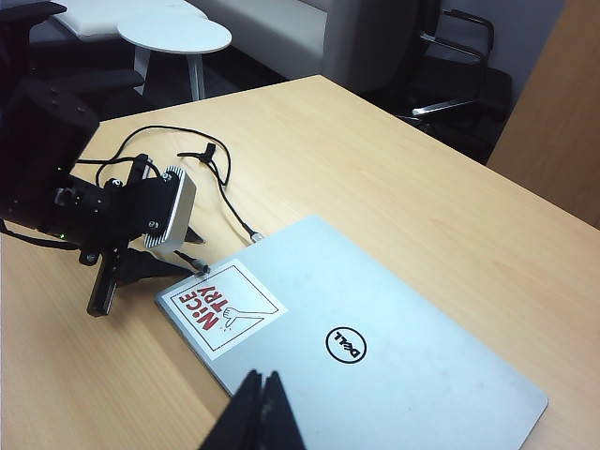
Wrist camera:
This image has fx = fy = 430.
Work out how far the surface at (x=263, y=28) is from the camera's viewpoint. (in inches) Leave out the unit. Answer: 92.9
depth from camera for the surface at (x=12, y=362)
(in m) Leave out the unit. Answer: 0.375
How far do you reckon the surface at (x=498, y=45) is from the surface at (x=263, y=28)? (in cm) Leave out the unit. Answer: 125.1
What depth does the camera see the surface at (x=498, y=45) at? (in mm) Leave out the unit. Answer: 2241
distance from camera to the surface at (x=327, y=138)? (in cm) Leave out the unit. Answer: 76.5
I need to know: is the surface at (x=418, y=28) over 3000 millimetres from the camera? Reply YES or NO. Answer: NO
